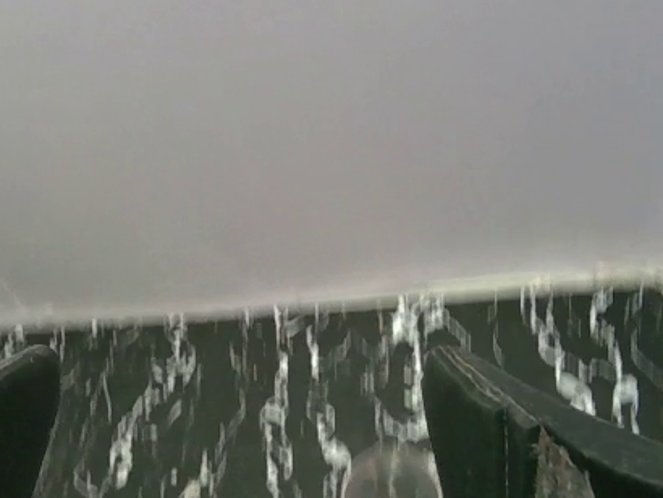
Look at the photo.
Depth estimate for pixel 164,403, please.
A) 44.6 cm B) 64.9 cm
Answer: B
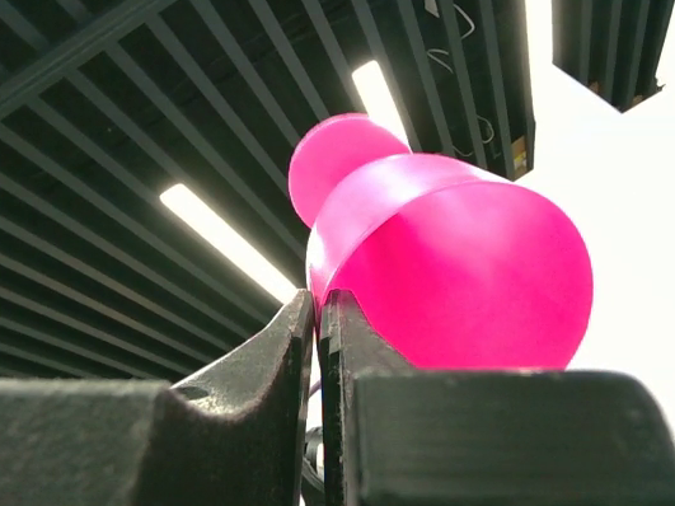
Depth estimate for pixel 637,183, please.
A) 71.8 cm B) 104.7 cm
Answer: A
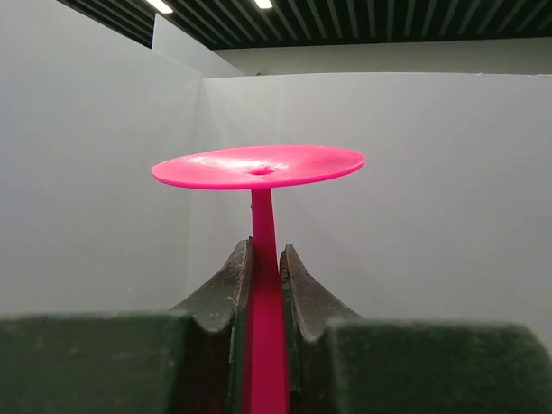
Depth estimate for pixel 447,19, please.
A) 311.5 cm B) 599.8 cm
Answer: A
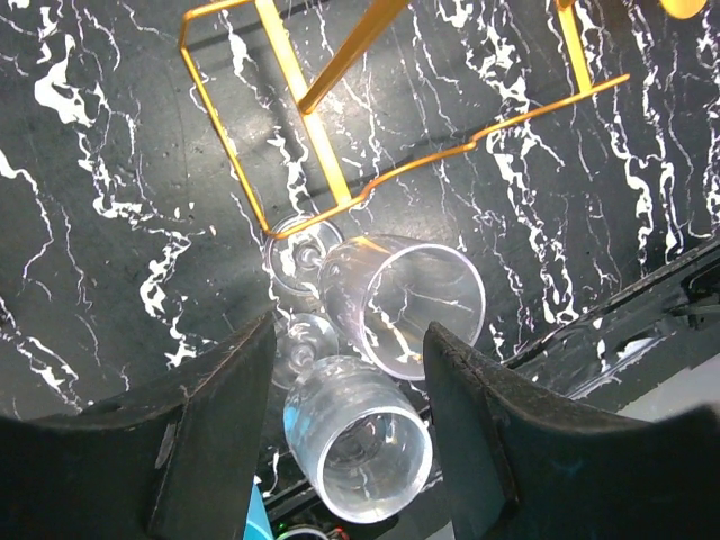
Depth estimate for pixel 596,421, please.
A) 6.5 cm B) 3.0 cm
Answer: A
